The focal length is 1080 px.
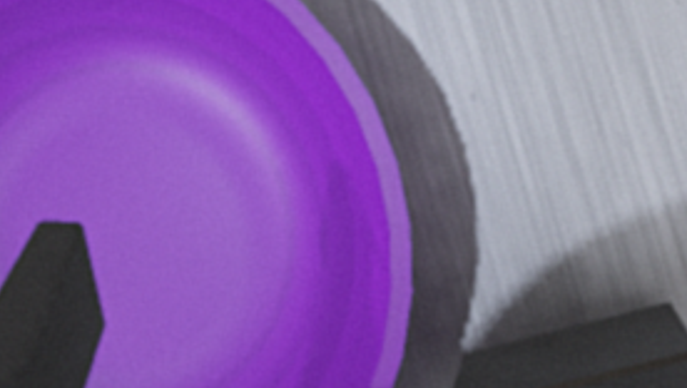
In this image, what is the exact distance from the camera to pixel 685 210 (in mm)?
188

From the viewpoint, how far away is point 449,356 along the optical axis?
0.198m

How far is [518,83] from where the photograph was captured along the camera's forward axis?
0.192m

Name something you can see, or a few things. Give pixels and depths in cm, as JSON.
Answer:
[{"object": "bowl", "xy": [103, 130], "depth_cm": 20.2}]

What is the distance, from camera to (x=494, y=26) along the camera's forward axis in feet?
0.628

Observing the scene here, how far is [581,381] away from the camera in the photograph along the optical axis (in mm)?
157

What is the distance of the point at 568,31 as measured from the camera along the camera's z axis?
189 millimetres

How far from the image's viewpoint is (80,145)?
8.01 inches
